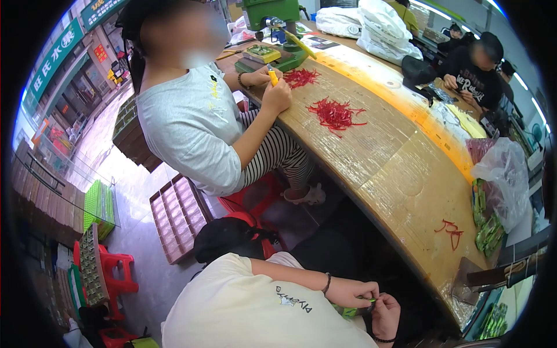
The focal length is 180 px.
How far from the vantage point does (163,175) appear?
156.1cm

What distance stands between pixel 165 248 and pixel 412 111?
170.9 centimetres

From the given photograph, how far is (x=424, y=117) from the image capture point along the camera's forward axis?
42.7 cm

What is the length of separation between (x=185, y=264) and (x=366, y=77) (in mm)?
1563

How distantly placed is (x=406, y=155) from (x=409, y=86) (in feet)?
1.191

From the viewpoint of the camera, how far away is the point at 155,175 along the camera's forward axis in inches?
62.02

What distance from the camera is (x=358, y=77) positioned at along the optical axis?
539 millimetres

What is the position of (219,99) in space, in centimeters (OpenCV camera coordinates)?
(-17.9, -22.0, 43.0)

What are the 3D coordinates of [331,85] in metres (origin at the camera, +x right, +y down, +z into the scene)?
(0.154, -0.319, 0.526)

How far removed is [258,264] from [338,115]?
0.416 meters

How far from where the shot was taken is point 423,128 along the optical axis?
41.0cm

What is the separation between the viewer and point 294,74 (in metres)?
0.569

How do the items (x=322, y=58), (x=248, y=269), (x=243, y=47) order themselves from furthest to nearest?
1. (x=243, y=47)
2. (x=322, y=58)
3. (x=248, y=269)

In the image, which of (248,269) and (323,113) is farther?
(323,113)

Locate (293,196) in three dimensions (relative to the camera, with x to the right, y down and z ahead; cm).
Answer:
(4.4, 8.6, 96.0)

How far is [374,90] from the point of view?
50.0 centimetres

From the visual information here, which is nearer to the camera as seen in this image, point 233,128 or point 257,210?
point 233,128

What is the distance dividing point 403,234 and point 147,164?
3.666ft

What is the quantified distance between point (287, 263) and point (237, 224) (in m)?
0.295

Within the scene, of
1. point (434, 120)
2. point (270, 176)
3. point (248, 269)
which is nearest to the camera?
point (248, 269)

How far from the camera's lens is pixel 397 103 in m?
0.463

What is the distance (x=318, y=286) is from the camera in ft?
1.027

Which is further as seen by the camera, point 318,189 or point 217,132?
point 318,189
